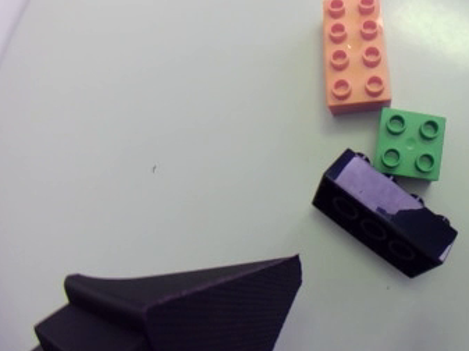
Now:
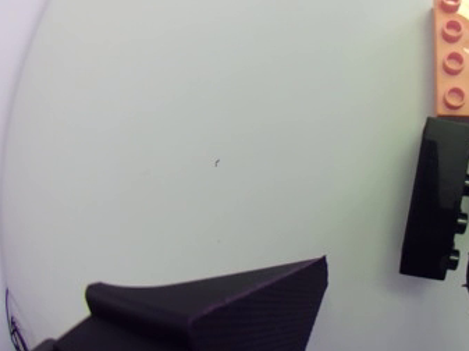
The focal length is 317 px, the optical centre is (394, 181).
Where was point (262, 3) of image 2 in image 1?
[190, 31]
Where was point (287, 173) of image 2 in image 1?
[213, 172]
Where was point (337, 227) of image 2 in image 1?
[257, 215]
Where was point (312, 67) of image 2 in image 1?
[230, 80]
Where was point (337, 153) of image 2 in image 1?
[252, 150]
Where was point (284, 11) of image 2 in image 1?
[208, 36]
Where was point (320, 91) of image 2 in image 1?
[237, 98]
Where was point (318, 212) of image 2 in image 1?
[240, 203]
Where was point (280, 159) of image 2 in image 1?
[207, 161]
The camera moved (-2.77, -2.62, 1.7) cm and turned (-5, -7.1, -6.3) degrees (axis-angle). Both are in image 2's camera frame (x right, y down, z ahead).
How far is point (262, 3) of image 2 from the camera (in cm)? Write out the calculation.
In image 1: (190, 31)
Lens distortion: too large to triangulate
Depth by eye ≈ 15.2 cm
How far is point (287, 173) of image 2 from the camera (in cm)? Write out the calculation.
In image 1: (213, 172)
Lens distortion: too large to triangulate
Depth by eye ≈ 15.6 cm
